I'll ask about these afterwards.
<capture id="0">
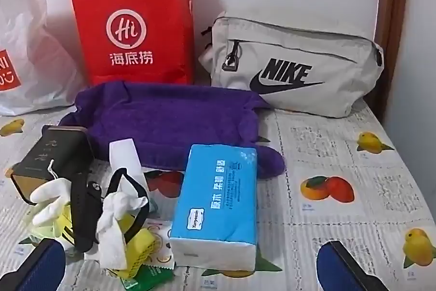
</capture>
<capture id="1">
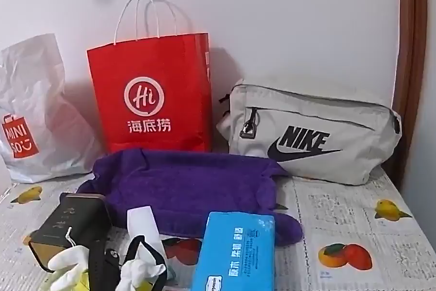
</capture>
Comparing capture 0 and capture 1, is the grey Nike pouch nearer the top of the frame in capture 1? No
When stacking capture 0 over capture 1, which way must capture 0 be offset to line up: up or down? Down
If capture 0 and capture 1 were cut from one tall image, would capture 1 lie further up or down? Up
